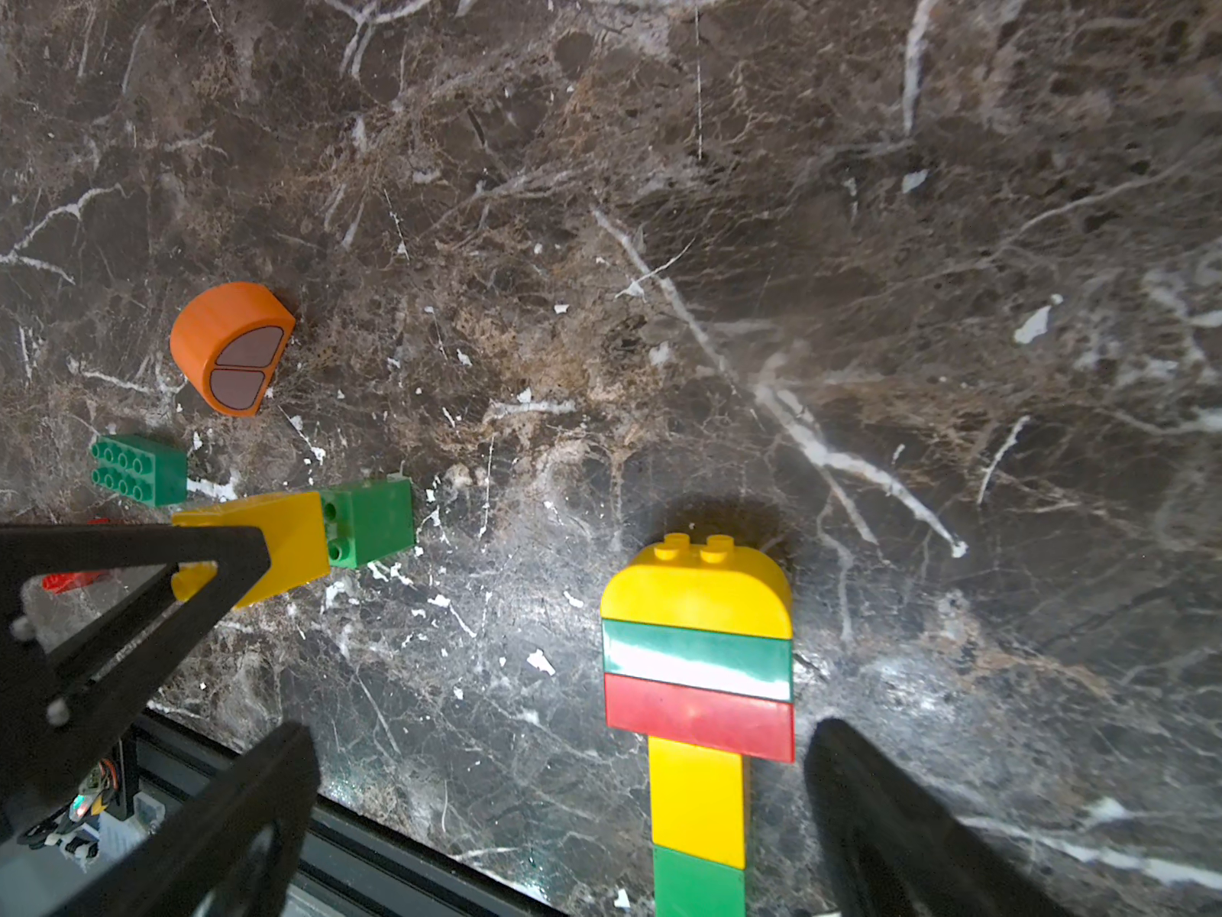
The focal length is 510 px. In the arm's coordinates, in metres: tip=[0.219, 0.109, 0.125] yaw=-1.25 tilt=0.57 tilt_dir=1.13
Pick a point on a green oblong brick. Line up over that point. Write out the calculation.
Green oblong brick: pixel (734, 663)
Where the gripper would land: (672, 596)
Offset right in the picture ≈ 0.021 m
Offset up in the picture ≈ -0.017 m
Picture right, in the arm's axes = (cos(yaw), sin(yaw)) = (cos(-1.25), sin(-1.25)) = (0.315, -0.949)
Picture up, in the arm's axes = (-sin(yaw), cos(yaw)) = (0.949, 0.315)
Move = offset right · picture right + offset up · picture up = 0.021 · (0.315, -0.949) + (-0.017) · (0.949, 0.315) = (-0.010, -0.025) m
Target = tip + move = (0.219, 0.109) + (-0.010, -0.025) = (0.209, 0.084) m
Distance to move = √((-0.010)² + (-0.025)²) = 0.027 m
Lined up to begin with (within 0.02 m)? 0.027 ≥ 0.02, so no
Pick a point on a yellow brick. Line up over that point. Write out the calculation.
Yellow brick: pixel (698, 778)
Where the gripper would land: (672, 596)
Offset right in the picture ≈ 0.010 m
Offset up in the picture ≈ -0.059 m
Picture right, in the arm's axes = (cos(yaw), sin(yaw)) = (cos(-1.25), sin(-1.25)) = (0.315, -0.949)
Picture up, in the arm's axes = (-sin(yaw), cos(yaw)) = (0.949, 0.315)
Move = offset right · picture right + offset up · picture up = 0.010 · (0.315, -0.949) + (-0.059) · (0.949, 0.315) = (-0.053, -0.028) m
Target = tip + move = (0.219, 0.109) + (-0.053, -0.028) = (0.166, 0.081) m
Distance to move = √((-0.053)² + (-0.028)²) = 0.060 m
Lined up to begin with (within 0.02 m)? 0.060 ≥ 0.02, so no
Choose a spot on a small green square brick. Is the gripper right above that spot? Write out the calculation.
Small green square brick: pixel (698, 886)
Where the gripper would land: (672, 596)
Offset right in the picture ≈ 0.010 m
Offset up in the picture ≈ -0.096 m
Picture right, in the arm's axes = (cos(yaw), sin(yaw)) = (cos(-1.25), sin(-1.25)) = (0.315, -0.949)
Picture up, in the arm's axes = (-sin(yaw), cos(yaw)) = (0.949, 0.315)
Move = offset right · picture right + offset up · picture up = 0.010 · (0.315, -0.949) + (-0.096) · (0.949, 0.315) = (-0.088, -0.040) m
Target = tip + move = (0.219, 0.109) + (-0.088, -0.040) = (0.131, 0.069) m
Distance to move = √((-0.088)² + (-0.040)²) = 0.097 m
Lined up (within 0.02 m)? 0.097 ≥ 0.02, so no
